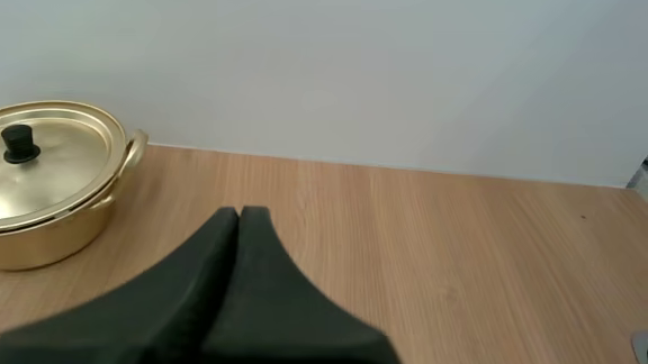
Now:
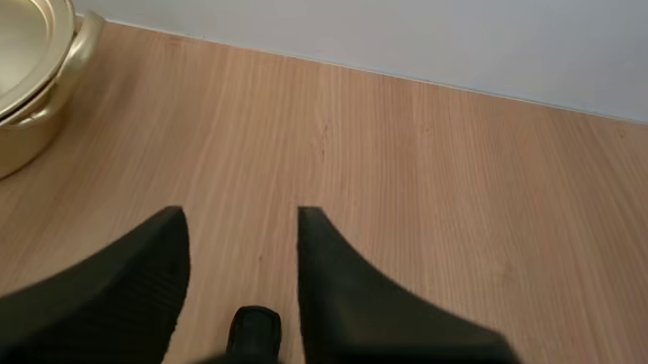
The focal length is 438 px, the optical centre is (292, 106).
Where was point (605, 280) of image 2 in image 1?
[526, 293]
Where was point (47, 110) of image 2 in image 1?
[111, 197]
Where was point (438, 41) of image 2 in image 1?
[380, 133]
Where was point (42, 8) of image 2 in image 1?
[102, 133]
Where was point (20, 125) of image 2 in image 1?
[93, 208]
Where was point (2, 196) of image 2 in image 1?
[71, 268]
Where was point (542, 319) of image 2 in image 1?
[479, 324]
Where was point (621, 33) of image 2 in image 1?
[503, 114]
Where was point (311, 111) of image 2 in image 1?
[293, 194]
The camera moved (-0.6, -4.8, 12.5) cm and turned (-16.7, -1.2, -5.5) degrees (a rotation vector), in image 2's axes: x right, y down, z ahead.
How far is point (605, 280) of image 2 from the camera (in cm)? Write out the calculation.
In image 1: (526, 293)
Lens distortion: small
Without the rotation = (526, 293) rotated by (16.7, 1.2, 5.5) degrees = (506, 176)
Parallax in y = 176 - 280 = -104 px
Pixels from centre = 176 - 106 = 70 px
Depth = (focal length * move down - pixels from centre * move ahead) / parallax = (438 * (-4.8) - 70 * 12.5) / (-104) = (-2102.4 - 875) / (-104) = -2977.4 / (-104) = 28.6 cm
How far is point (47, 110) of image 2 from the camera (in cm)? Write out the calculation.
In image 1: (111, 197)
Lens distortion: small
Without the rotation = (111, 197) rotated by (16.7, 1.2, 5.5) degrees = (122, 51)
Parallax in x = 122 - 47 = 75 px
Pixels from centre = 122 - 292 = -170 px
Depth = (focal length * move right - pixels from centre * move ahead) / parallax = (438 * (-0.6) - (-170) * 12.5) / 75 = (-262.8 - (-2125)) / 75 = 1862.2 / 75 = 24.8 cm
